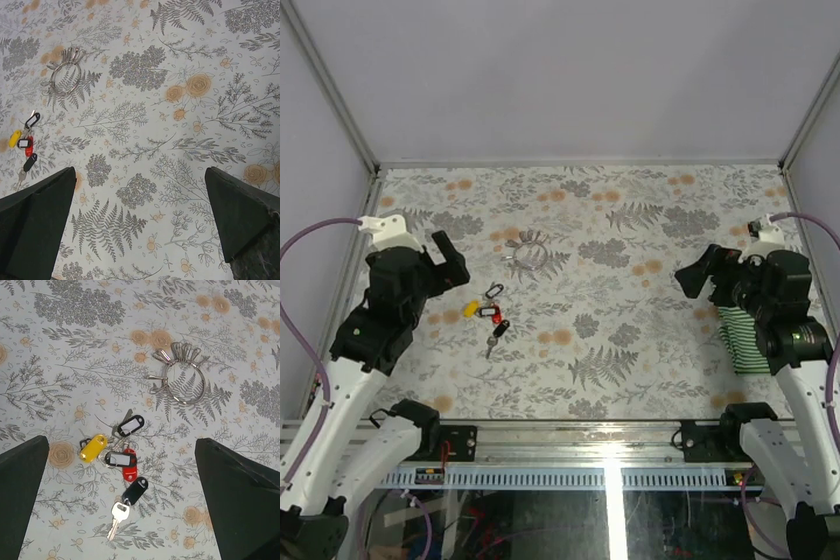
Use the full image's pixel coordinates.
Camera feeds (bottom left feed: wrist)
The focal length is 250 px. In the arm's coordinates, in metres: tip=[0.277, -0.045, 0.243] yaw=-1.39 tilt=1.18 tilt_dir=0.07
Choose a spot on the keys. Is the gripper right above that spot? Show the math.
Keys: pixel (119, 459)
Going straight down, the gripper lands at: (79, 469)
Offset right in the image ~ 0.059 m
Offset up in the image ~ 0.015 m
Image right, in the arm's axes = (cos(yaw), sin(yaw)) = (cos(-1.39), sin(-1.39)) = (0.180, -0.984)
Image up, in the arm's axes = (-sin(yaw), cos(yaw)) = (0.984, 0.180)
Move = offset right * image right + offset up * image up = 0.059 * (0.180, -0.984) + 0.015 * (0.984, 0.180) = (0.025, -0.055) m
Goal = tip + move = (0.277, -0.045) + (0.025, -0.055) = (0.302, -0.100) m
Length of the move = sqrt(0.025**2 + (-0.055)**2) = 0.060 m
Lined up (within 0.02 m)? 0.060 >= 0.02, so no
